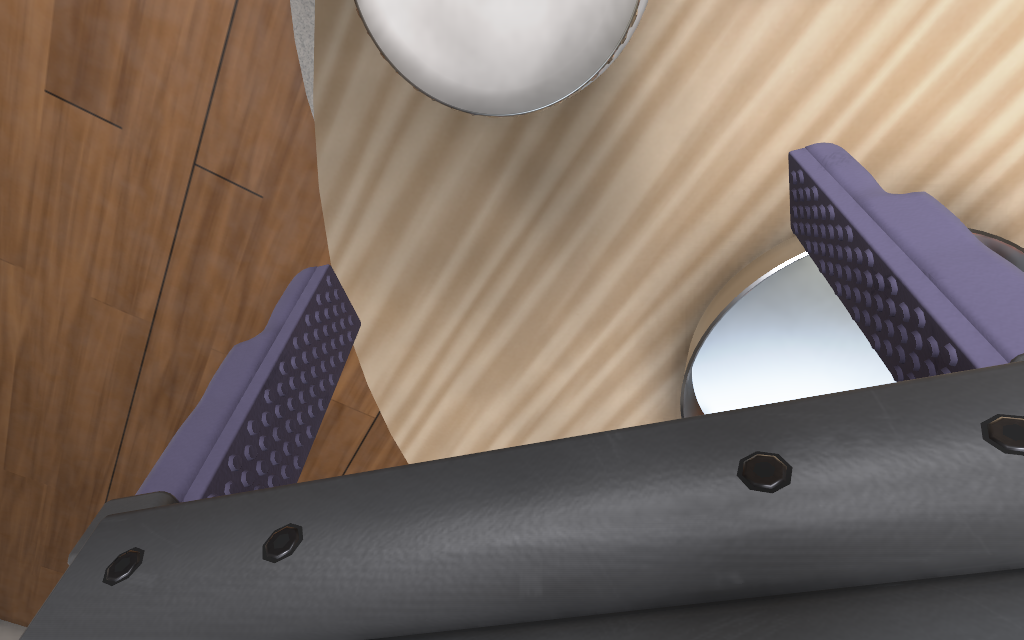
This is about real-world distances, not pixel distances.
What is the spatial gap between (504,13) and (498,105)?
0.073ft

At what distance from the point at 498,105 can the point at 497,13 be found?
22 mm

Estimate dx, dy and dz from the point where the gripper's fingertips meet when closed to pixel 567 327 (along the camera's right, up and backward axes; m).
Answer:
(0.024, -0.023, -0.220)

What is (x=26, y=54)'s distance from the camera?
1.031 meters

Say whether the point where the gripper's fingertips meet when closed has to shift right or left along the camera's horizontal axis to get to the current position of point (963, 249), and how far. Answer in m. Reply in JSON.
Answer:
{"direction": "right", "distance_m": 0.058}

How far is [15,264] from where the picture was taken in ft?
4.141

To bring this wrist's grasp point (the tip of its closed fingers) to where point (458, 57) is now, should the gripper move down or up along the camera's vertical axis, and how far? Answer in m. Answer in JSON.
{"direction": "up", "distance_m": 0.050}

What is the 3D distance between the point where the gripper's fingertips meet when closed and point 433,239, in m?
0.202

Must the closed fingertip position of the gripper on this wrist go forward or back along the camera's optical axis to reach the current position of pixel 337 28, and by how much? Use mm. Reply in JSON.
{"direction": "forward", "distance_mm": 135}

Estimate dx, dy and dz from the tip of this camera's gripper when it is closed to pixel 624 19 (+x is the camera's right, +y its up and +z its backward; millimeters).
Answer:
(18, 56, -1)

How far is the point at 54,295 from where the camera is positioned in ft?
4.264

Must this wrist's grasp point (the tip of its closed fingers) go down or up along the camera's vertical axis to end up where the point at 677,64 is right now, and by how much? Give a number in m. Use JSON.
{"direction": "up", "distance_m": 0.101}

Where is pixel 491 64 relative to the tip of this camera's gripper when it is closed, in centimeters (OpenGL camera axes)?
(-1.5, 4.8, -0.8)

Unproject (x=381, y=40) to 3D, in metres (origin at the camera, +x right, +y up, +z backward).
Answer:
(-0.033, 0.072, -0.158)

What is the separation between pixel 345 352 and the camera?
0.508 ft

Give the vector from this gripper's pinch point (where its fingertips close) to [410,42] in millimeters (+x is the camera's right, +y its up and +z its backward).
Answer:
(-36, 53, -6)

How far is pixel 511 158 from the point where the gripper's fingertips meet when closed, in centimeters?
17.7

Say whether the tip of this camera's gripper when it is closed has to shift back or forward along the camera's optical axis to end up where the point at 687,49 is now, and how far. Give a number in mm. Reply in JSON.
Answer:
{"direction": "forward", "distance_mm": 132}

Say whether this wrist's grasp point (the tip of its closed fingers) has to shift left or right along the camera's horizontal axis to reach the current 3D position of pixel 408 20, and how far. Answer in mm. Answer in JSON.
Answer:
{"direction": "left", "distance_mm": 36}

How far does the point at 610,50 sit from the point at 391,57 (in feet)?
0.185
